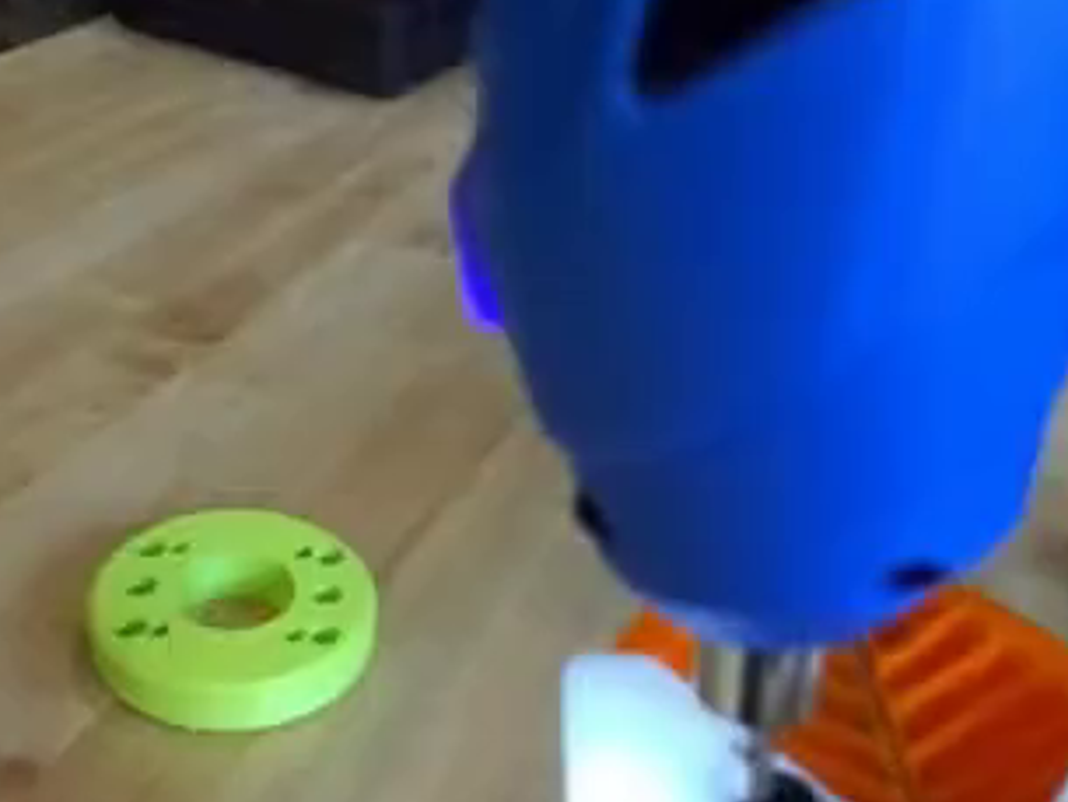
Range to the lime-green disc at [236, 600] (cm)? 41.8 cm
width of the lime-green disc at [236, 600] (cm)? 8.7 cm
